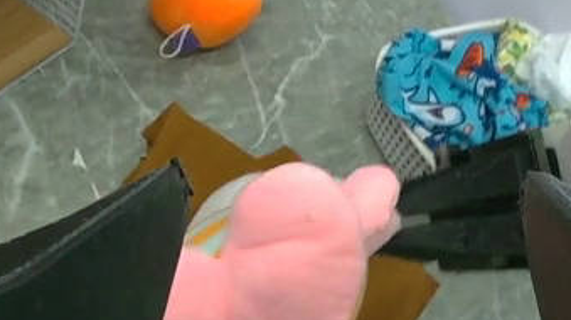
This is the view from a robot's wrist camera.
<question>is the pink plush at (256, 312) on the left of the claw? Answer yes or no.</question>
<answer>yes</answer>
<question>Determine whether a 0.9 in forward translation of the gripper leaves the fingertips short of the point level with the pink plush at (256, 312). Answer yes or no.</question>
<answer>no</answer>
